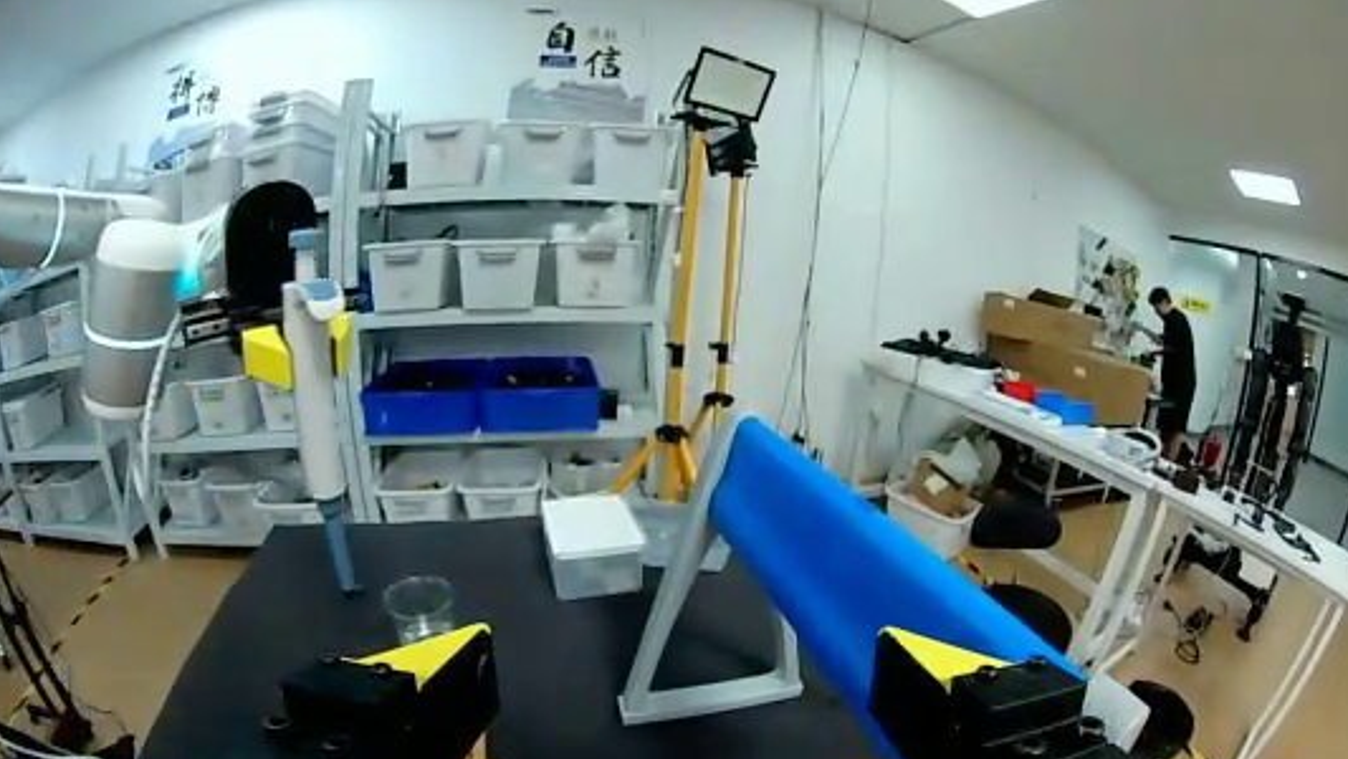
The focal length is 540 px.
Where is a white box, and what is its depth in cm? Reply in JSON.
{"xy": [595, 540], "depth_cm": 57.7}
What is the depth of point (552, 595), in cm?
57.6
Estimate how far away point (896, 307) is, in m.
2.74
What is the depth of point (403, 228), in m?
1.81
